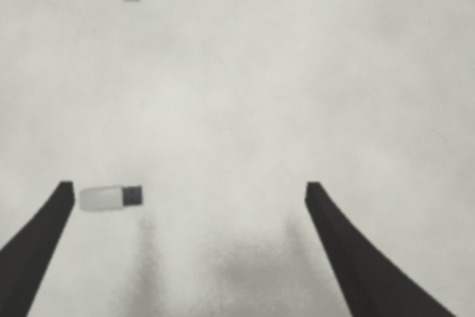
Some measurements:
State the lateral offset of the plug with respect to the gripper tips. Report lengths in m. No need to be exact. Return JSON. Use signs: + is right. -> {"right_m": -0.05}
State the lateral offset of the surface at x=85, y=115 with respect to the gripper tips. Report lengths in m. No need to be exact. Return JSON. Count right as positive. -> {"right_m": -0.07}
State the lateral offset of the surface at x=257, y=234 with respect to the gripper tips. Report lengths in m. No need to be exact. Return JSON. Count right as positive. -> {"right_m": 0.04}
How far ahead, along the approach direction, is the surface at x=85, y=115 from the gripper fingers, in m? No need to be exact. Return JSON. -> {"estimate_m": 0.12}
